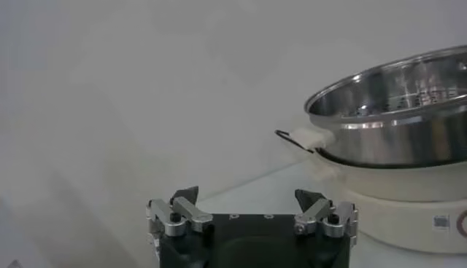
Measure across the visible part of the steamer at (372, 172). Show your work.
Real size: about 31.5 cm
Endpoints: (372, 68), (372, 237)
Size in the image = 237 - 68 = 169 px
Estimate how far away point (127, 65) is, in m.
0.571
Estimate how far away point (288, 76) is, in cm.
63.2
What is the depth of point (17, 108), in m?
0.561
